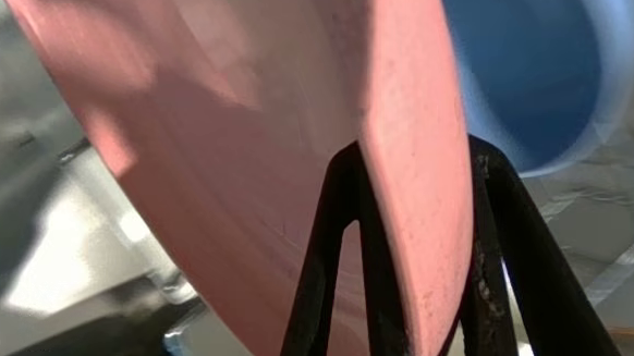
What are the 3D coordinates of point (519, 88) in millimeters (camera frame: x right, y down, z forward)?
(86, -38, 299)

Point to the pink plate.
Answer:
(236, 68)

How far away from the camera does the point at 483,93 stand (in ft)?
1.044

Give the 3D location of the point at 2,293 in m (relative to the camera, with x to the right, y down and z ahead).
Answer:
(-0.345, 0.127, 0.801)

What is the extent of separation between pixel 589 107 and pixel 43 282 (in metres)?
0.697

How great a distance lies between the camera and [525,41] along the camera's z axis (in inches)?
11.27

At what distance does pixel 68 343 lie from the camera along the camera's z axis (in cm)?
81.1

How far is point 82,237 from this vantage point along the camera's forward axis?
80.9 cm

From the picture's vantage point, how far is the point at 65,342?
0.812 metres

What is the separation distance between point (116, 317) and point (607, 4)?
70.5 centimetres

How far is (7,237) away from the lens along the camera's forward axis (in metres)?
0.794

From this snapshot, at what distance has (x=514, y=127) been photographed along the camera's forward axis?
30.2 cm

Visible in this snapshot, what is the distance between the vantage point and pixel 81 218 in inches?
31.68
